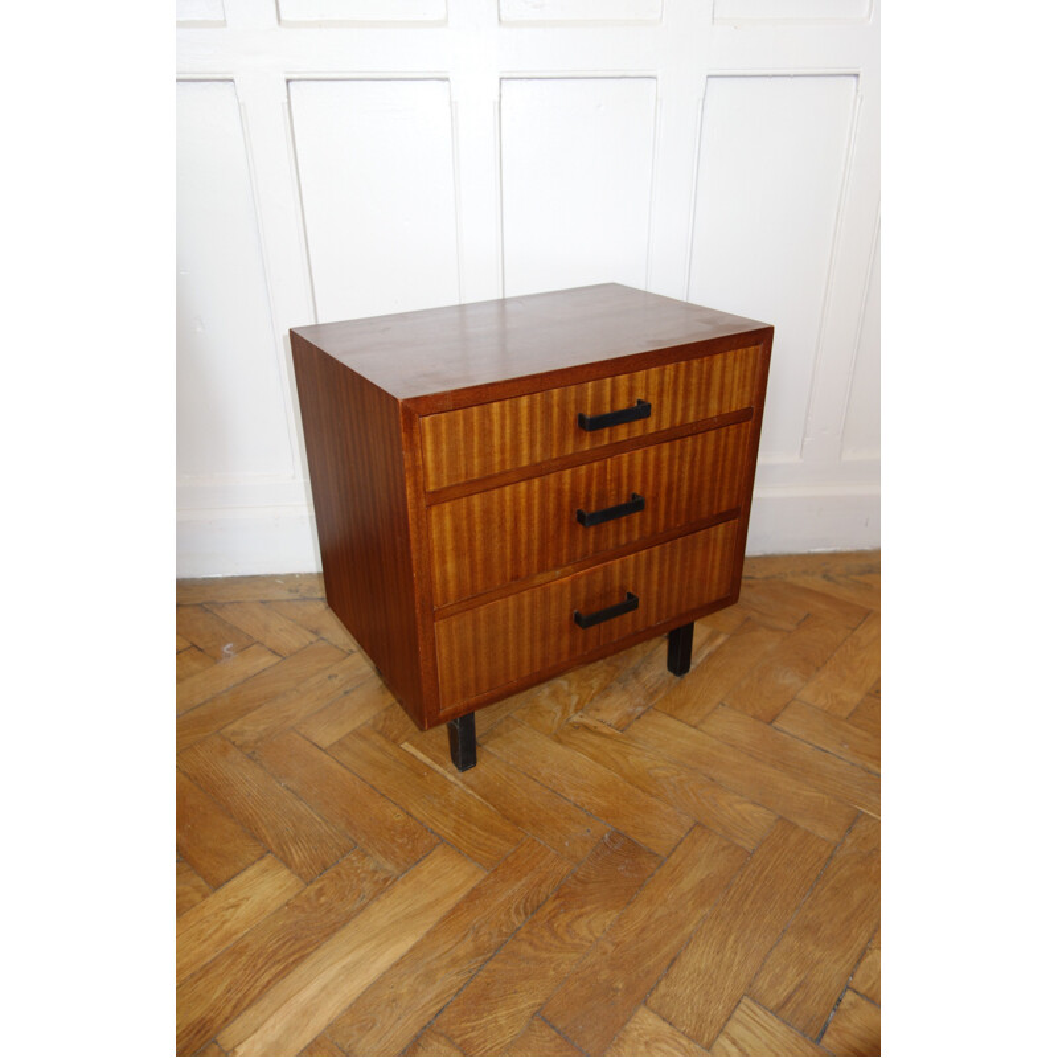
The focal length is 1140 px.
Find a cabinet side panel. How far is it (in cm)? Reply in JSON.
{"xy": [363, 513], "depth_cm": 148.9}
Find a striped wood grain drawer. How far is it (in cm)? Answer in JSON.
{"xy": [591, 401], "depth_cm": 141.5}
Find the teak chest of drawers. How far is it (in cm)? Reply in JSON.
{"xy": [529, 483], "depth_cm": 141.6}
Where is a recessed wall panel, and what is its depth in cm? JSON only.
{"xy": [220, 299], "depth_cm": 185.2}
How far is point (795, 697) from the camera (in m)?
1.757
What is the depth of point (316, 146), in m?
1.753
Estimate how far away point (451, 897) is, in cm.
142.3
